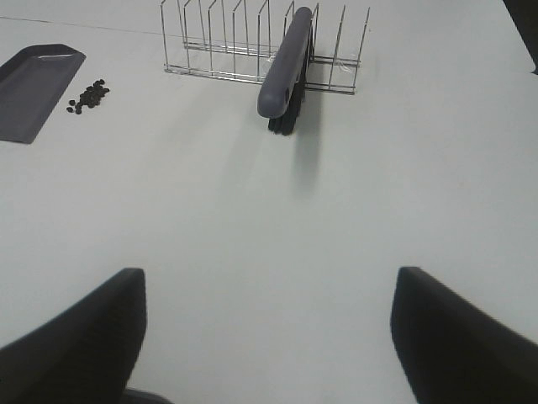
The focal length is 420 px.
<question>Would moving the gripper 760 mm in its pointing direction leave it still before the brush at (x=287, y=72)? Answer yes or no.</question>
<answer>no</answer>
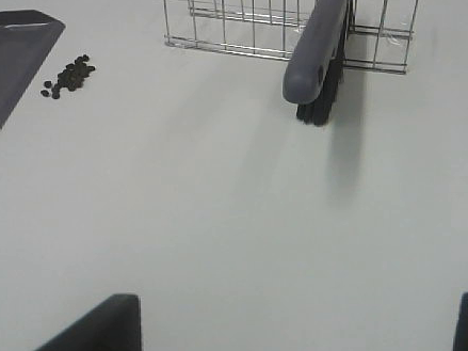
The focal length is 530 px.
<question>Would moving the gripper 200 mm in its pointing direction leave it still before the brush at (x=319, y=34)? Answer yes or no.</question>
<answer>yes</answer>
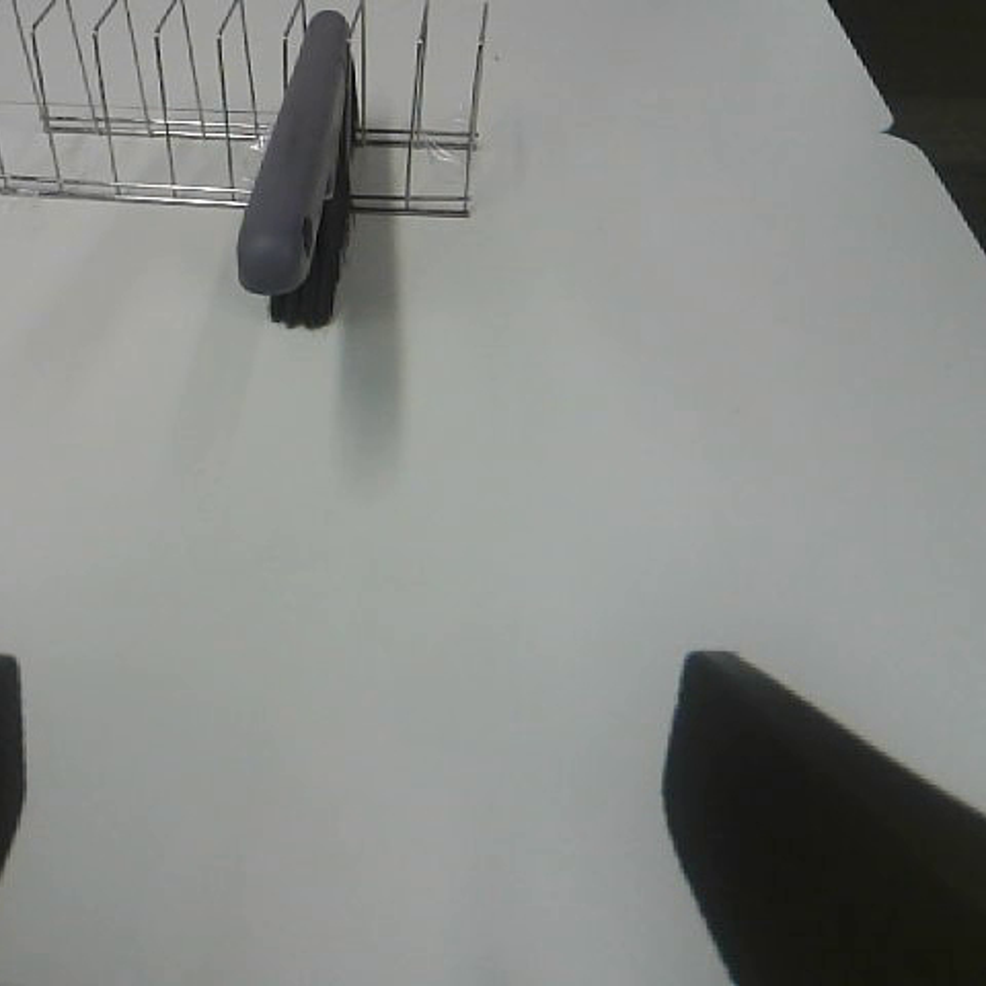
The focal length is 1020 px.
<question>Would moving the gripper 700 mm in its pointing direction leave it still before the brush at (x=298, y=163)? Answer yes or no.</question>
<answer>no</answer>
